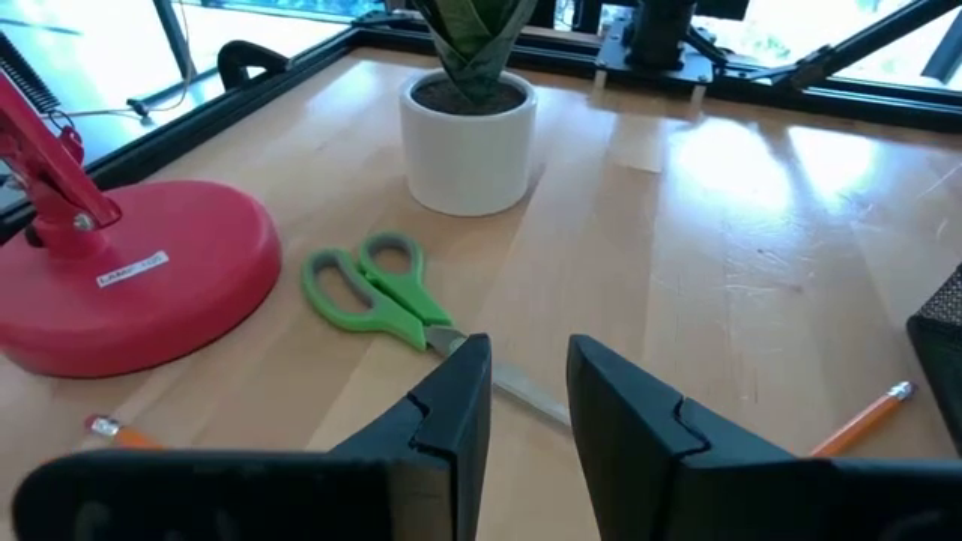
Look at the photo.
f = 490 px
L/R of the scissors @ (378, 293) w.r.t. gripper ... Left.
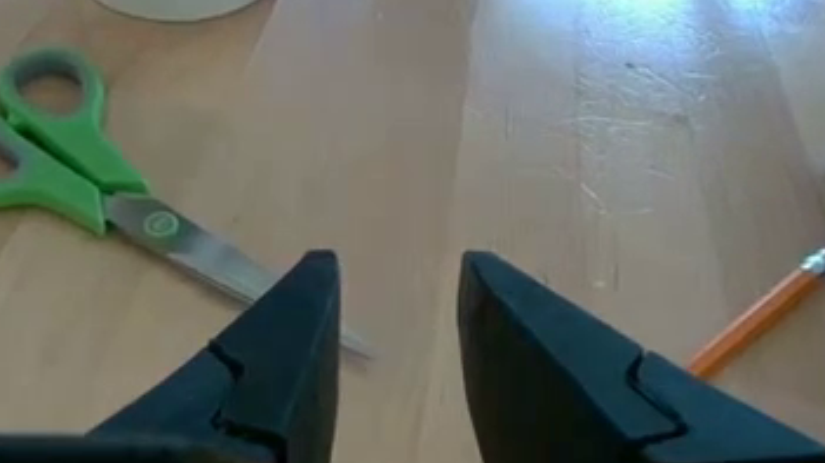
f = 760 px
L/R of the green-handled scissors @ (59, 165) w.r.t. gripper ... Left.
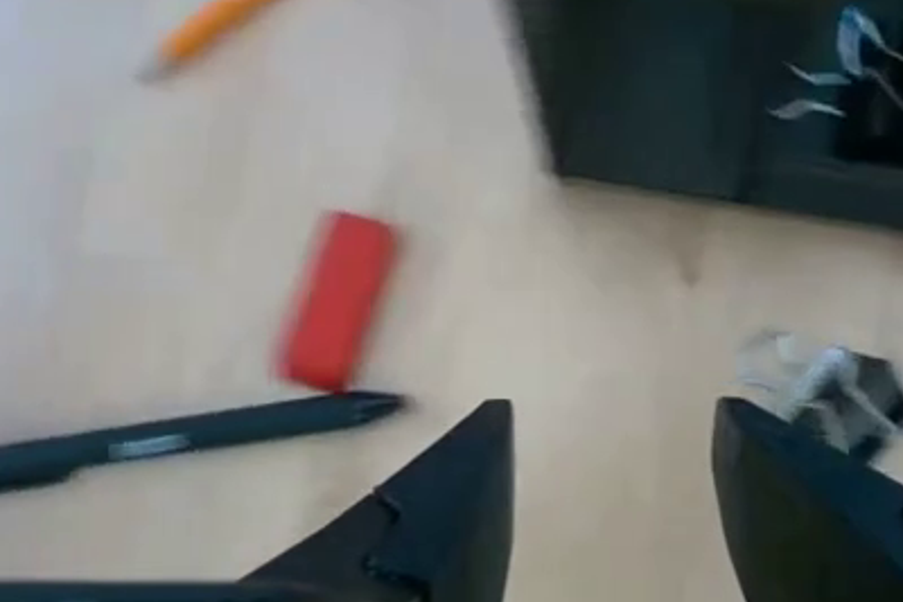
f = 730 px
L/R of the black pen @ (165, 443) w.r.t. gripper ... Left.
